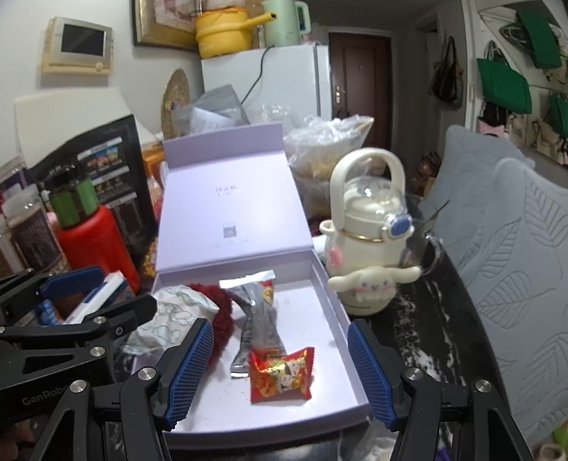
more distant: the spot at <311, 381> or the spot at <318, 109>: the spot at <318, 109>
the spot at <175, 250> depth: 338 millimeters
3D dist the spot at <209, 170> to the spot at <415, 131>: 3106 millimeters
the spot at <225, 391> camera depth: 225 millimeters
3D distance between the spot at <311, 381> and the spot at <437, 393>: 205 millimeters
